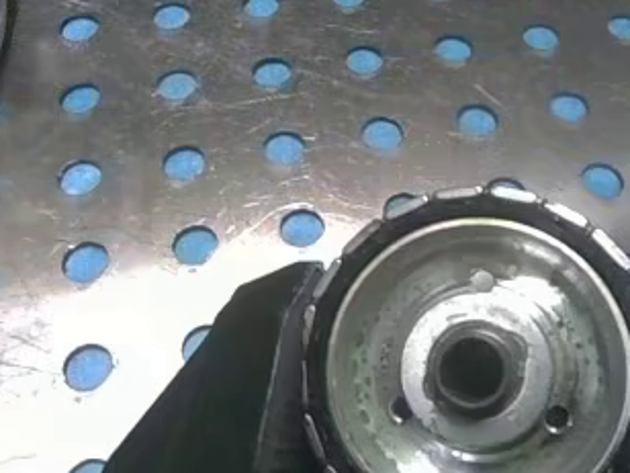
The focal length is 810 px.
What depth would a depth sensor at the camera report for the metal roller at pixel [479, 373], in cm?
roughly 8.8 cm
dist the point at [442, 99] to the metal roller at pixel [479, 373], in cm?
roughly 5.0 cm
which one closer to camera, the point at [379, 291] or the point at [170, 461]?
the point at [170, 461]
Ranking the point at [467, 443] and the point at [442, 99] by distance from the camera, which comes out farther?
the point at [442, 99]
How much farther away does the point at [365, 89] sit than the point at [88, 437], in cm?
roughly 2.4 cm
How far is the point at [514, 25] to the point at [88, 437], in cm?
roughly 9.0 cm
